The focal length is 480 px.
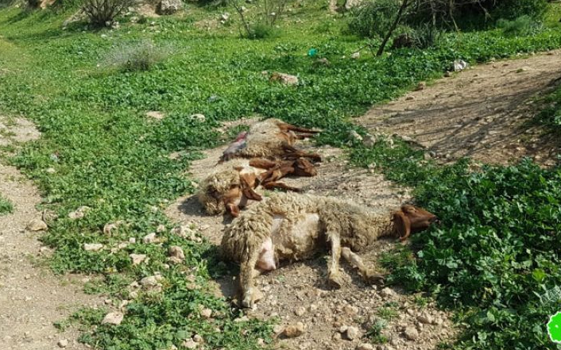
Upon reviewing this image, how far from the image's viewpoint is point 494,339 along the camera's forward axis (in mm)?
3384

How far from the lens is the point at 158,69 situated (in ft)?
43.6

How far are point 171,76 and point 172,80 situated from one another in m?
0.49

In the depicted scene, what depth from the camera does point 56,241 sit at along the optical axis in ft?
17.1

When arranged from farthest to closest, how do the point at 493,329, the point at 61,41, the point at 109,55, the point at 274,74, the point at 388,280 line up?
the point at 61,41 → the point at 109,55 → the point at 274,74 → the point at 388,280 → the point at 493,329

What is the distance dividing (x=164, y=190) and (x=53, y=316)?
2.61 metres

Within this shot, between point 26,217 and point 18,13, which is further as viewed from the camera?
point 18,13

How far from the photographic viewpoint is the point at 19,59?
54.5ft

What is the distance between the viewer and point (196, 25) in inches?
830

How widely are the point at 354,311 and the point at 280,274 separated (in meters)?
0.97

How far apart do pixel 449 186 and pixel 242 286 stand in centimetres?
271

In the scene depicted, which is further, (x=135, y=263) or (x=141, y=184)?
(x=141, y=184)

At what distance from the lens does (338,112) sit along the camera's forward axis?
9.23 meters

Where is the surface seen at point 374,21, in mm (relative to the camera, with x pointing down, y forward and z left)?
(-5323, 16849, -3271)

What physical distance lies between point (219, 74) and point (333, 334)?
32.3 ft

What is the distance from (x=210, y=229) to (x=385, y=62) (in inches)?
306

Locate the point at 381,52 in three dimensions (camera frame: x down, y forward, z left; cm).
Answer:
(-341, 1350, -282)

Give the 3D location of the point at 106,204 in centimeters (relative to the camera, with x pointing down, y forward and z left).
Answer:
(36, 589, 211)

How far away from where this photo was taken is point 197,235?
5495 millimetres

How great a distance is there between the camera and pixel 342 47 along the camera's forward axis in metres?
15.1

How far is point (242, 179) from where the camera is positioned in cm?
631

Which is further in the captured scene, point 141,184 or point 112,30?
point 112,30

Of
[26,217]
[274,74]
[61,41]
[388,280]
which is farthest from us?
[61,41]
